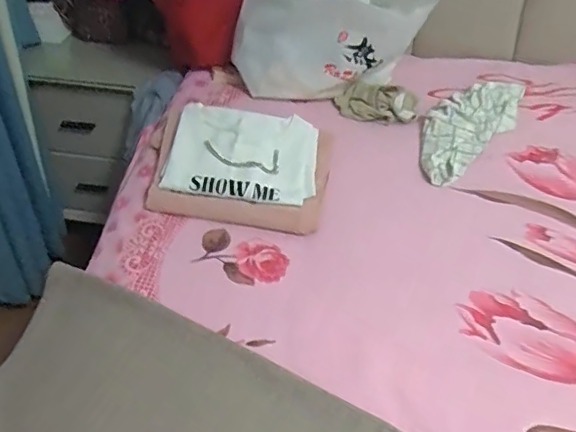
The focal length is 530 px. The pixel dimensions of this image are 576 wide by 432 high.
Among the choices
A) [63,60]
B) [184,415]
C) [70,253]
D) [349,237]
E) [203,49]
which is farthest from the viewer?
[70,253]

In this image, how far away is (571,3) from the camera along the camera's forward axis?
1079mm

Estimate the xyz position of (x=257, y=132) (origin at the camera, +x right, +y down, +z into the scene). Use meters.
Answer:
(-0.049, -0.133, 0.840)

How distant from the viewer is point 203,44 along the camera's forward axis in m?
0.996

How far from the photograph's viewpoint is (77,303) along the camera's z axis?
61.9cm

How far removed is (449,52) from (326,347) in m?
0.744

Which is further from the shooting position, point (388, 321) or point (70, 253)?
point (70, 253)

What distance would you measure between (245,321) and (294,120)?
0.355m

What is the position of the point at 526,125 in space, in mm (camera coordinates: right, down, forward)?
(425, -162, 965)

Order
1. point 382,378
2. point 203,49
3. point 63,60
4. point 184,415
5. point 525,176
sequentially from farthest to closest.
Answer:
1. point 63,60
2. point 203,49
3. point 525,176
4. point 382,378
5. point 184,415

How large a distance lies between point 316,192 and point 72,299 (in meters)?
0.377

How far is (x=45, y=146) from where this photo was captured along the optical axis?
1.111 meters

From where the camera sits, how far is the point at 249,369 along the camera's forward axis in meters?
0.599

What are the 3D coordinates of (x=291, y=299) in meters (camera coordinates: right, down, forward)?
(0.004, 0.109, 0.693)

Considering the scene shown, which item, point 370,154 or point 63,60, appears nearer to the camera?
point 370,154

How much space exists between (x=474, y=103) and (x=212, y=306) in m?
0.632

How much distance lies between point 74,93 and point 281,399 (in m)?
0.871

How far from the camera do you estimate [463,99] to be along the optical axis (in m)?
1.000

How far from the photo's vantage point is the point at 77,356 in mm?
582

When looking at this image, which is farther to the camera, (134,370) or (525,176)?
(525,176)

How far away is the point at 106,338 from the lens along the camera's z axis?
598 millimetres

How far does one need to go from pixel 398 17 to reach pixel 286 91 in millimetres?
228

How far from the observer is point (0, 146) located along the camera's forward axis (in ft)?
3.319
